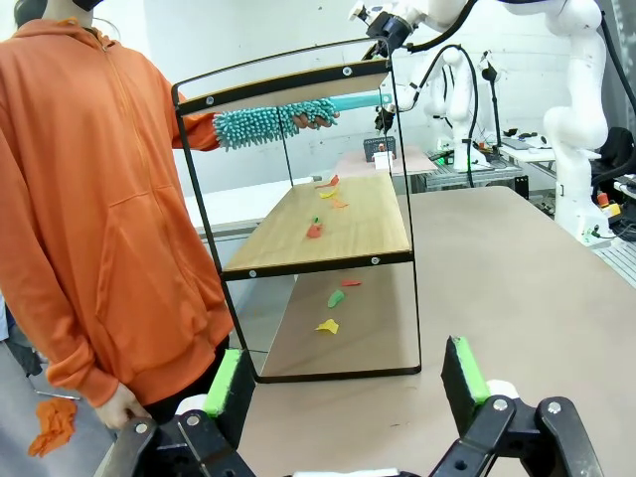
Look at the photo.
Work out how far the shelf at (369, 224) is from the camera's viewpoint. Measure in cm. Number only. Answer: 43.1
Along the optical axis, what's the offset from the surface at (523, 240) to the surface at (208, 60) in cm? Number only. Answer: 175.9
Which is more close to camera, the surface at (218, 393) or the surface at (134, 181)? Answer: surface at (218, 393)
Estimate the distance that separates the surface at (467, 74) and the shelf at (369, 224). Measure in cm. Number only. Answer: 173.1
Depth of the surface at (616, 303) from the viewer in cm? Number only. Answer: 41.0
